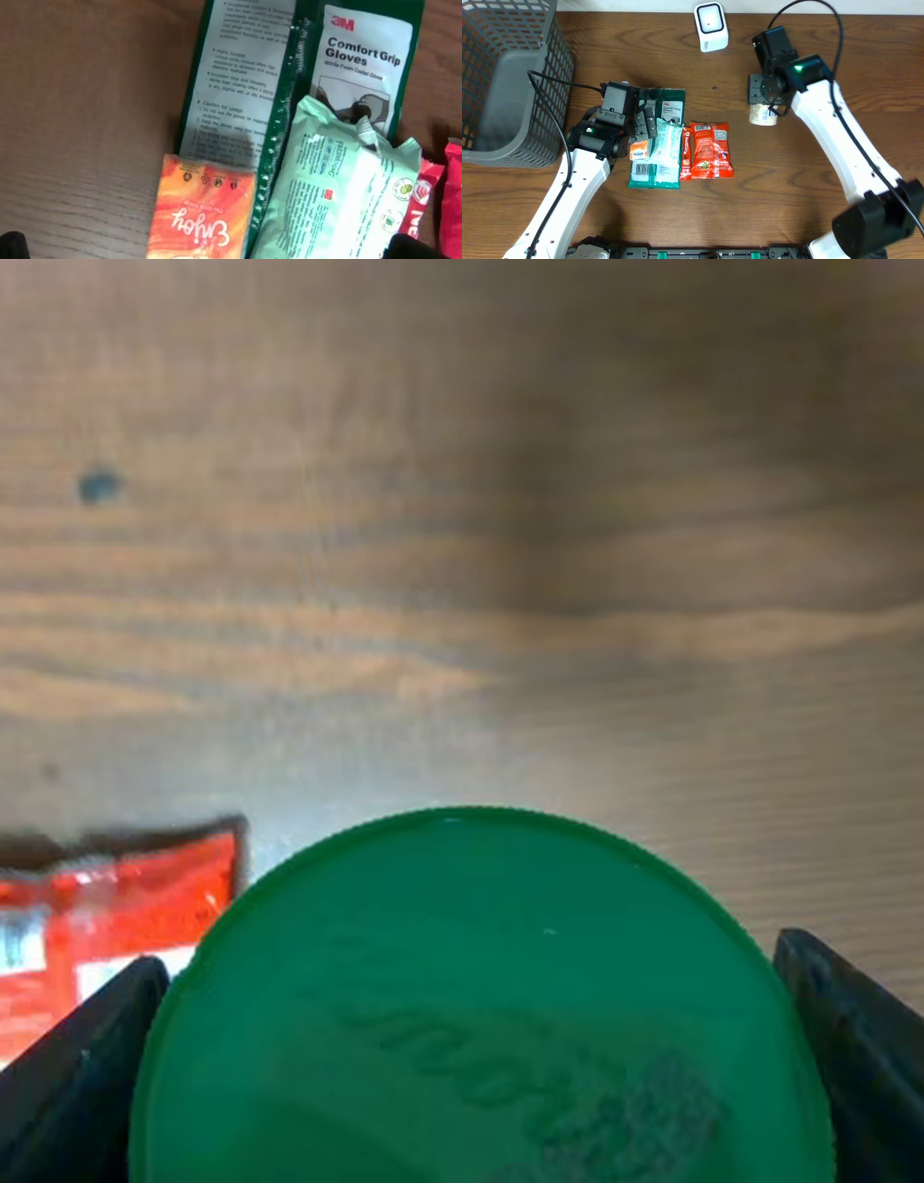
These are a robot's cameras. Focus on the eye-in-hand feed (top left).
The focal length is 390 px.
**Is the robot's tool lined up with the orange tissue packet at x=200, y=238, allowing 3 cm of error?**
No

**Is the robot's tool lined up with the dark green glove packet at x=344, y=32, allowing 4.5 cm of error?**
No

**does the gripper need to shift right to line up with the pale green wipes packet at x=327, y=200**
Yes

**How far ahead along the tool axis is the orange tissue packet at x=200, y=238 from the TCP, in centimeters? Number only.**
8.3

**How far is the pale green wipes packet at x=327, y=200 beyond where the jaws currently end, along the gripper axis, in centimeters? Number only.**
10.1

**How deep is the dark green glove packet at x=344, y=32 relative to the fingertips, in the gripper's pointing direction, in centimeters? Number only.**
17.3

